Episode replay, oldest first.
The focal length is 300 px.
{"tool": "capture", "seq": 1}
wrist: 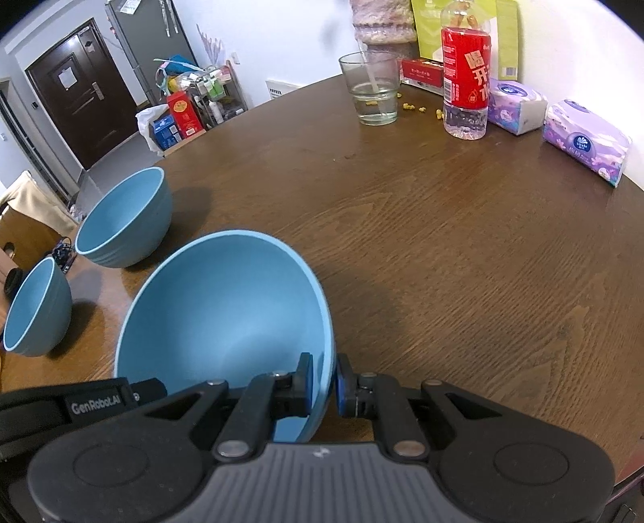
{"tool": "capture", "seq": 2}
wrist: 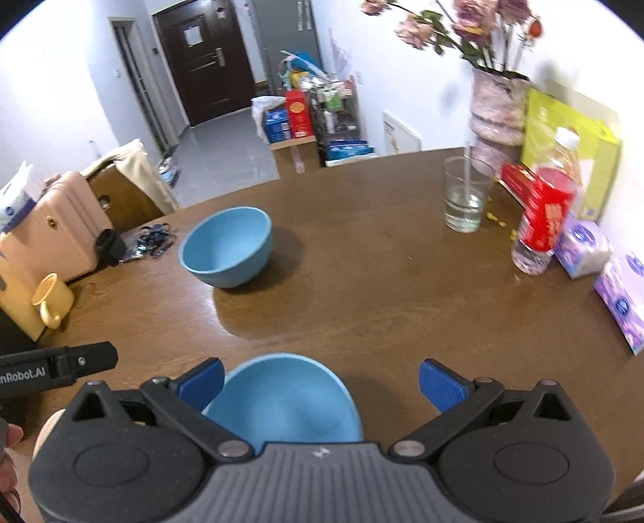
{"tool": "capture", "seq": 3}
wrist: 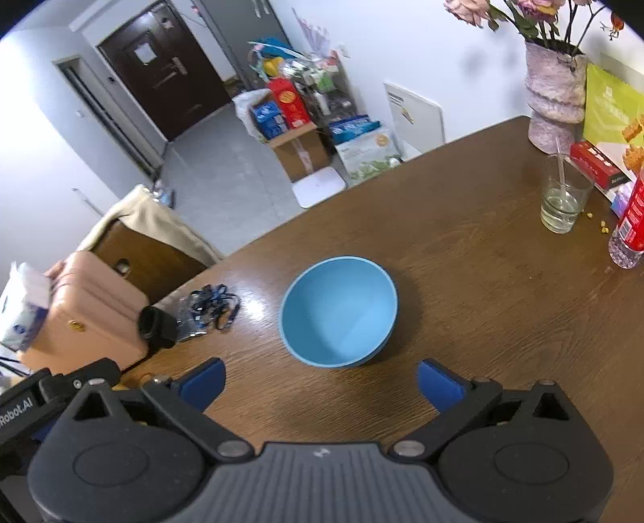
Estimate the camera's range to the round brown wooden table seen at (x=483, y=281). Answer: 0.382 meters
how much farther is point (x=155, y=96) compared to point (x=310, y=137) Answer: 1.508 meters
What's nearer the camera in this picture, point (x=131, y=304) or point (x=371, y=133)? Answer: point (x=131, y=304)
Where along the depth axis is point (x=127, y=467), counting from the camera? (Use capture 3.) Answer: 0.042 meters
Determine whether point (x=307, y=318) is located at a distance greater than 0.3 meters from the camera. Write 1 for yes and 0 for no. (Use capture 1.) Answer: 0
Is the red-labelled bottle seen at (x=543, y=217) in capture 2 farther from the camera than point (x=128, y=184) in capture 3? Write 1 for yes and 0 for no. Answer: 0
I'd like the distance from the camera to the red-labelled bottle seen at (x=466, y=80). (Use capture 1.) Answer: 0.269 meters
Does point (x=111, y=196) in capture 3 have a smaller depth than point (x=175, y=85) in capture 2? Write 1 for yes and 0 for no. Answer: 1
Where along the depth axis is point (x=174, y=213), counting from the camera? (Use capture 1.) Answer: 0.377 meters
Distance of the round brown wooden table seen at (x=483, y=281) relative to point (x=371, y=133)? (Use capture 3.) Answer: 1.365 meters
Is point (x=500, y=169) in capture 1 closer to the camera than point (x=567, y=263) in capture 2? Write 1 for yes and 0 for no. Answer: 1
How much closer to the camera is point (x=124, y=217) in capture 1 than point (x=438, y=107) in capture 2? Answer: 0.472 meters
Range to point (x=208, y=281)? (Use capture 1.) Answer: 0.184 meters
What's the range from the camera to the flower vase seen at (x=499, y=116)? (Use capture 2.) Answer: 0.435 meters
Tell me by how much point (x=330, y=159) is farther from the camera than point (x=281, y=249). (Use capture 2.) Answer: 1.272 meters
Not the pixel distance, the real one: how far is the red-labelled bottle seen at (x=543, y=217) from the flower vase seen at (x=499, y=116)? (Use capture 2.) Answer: 0.277 meters
